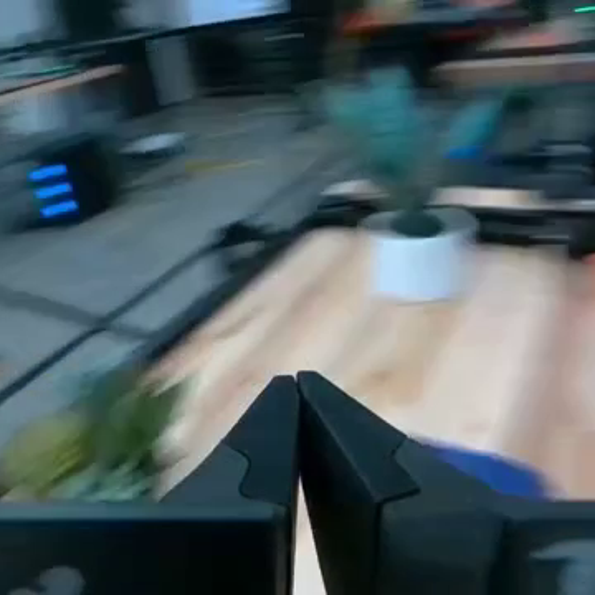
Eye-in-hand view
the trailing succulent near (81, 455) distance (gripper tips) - 271 mm
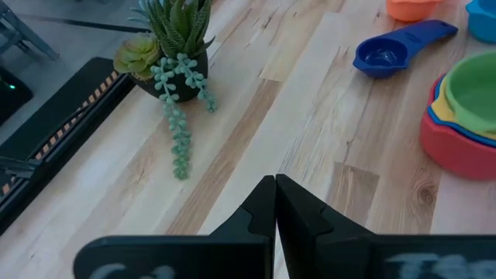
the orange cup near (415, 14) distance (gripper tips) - 328 mm
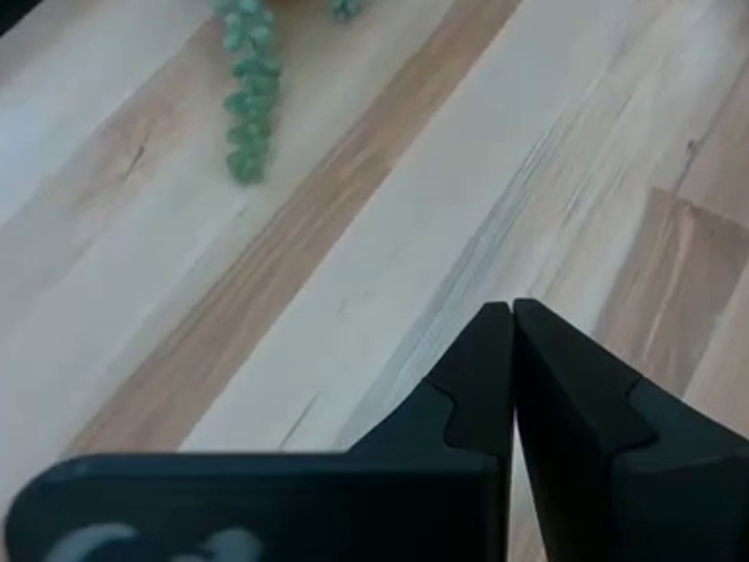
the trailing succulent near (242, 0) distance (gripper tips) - 222 mm
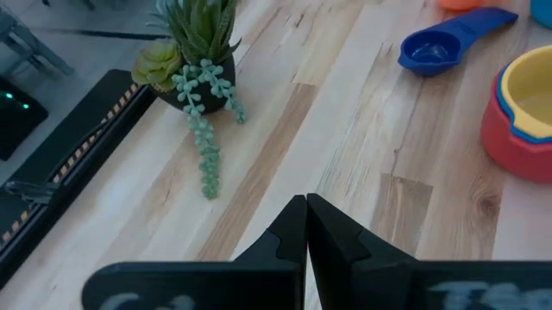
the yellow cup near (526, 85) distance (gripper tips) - 207 mm
